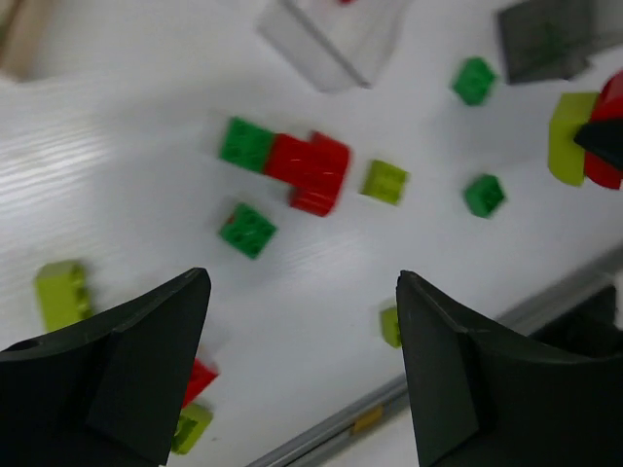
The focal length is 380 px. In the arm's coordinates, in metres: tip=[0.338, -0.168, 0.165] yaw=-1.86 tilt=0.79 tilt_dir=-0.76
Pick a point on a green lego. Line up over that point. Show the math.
Green lego: pixel (59, 281)
Spot straight below the gripper: (218, 220)
Gap right in the image ≈ -0.102 m
Gap up in the image ≈ -0.026 m
Image right, in the arm's axes = (cos(yaw), sin(yaw)) = (cos(-1.86), sin(-1.86)) = (-0.285, -0.958)
Image up, in the arm's axes = (-sin(yaw), cos(yaw)) = (0.958, -0.285)
Move = gap right × image right + gap up × image up = -0.102 × (-0.285, -0.958) + (-0.026) × (0.958, -0.285) = (0.004, 0.105) m
Target = tip + move = (0.338, -0.168) + (0.004, 0.105) = (0.342, -0.063) m
Distance to move = √(0.004² + 0.105²) = 0.105 m
Lined up before the move (within 0.02 m)? 0.105 ≥ 0.02, so no
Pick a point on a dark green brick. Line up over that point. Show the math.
Dark green brick: pixel (247, 145)
Spot straight below the gripper: (218, 220)
Gap right in the image ≈ 0.018 m
Gap up in the image ≈ 0.054 m
Image right, in the arm's axes = (cos(yaw), sin(yaw)) = (cos(-1.86), sin(-1.86)) = (-0.285, -0.958)
Image up, in the arm's axes = (-sin(yaw), cos(yaw)) = (0.958, -0.285)
Move = gap right × image right + gap up × image up = 0.018 × (-0.285, -0.958) + 0.054 × (0.958, -0.285) = (0.047, -0.033) m
Target = tip + move = (0.338, -0.168) + (0.047, -0.033) = (0.385, -0.201) m
Distance to move = √(0.047² + (-0.033)²) = 0.057 m
Lined up before the move (within 0.02 m)? 0.057 ≥ 0.02, so no
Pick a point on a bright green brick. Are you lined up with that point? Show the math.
Bright green brick: pixel (385, 180)
Spot straight below the gripper: (218, 220)
Gap right in the image ≈ 0.140 m
Gap up in the image ≈ 0.028 m
Image right, in the arm's axes = (cos(yaw), sin(yaw)) = (cos(-1.86), sin(-1.86)) = (-0.285, -0.958)
Image up, in the arm's axes = (-sin(yaw), cos(yaw)) = (0.958, -0.285)
Move = gap right × image right + gap up × image up = 0.140 × (-0.285, -0.958) + 0.028 × (0.958, -0.285) = (-0.013, -0.142) m
Target = tip + move = (0.338, -0.168) + (-0.013, -0.142) = (0.325, -0.310) m
Distance to move = √((-0.013)² + (-0.142)²) = 0.143 m
Lined up (within 0.02 m)? 0.143 ≥ 0.02, so no
